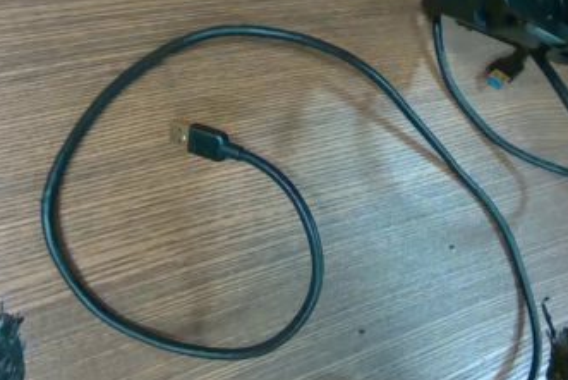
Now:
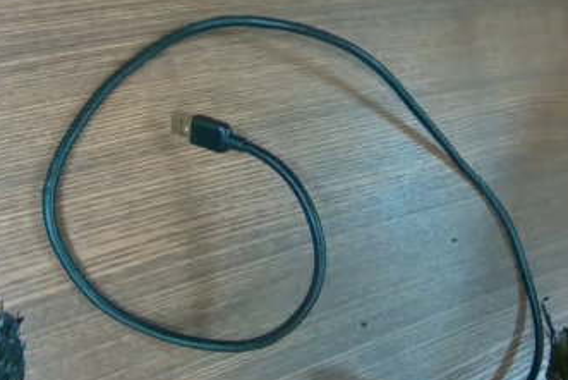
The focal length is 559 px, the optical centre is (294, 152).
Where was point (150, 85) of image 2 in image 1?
[148, 94]
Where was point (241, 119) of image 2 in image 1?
[238, 127]
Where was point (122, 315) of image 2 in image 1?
[121, 323]
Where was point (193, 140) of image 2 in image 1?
[190, 148]
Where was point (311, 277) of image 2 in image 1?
[308, 285]
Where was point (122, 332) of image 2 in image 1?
[121, 341]
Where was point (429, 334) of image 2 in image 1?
[428, 340]
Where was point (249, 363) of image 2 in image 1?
[248, 371]
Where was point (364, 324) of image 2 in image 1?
[362, 331]
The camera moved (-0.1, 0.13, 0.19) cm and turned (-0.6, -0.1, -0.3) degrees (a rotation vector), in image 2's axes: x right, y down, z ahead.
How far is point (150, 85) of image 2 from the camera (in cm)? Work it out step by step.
Match in image 1: (148, 94)
Lens distortion: small
Without the rotation = (148, 94) rotated by (0.6, 0.1, 0.3) degrees = (149, 87)
Shift in y = 87 - 85 = 2 px, too small to triangulate
Depth ≈ 28.7 cm
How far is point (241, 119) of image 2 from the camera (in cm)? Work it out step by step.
Match in image 1: (238, 127)
Lens distortion: small
Without the rotation = (238, 127) rotated by (0.6, 0.1, 0.3) degrees = (239, 121)
Shift in x = 239 - 241 = -2 px, too small to triangulate
Depth ≈ 30.6 cm
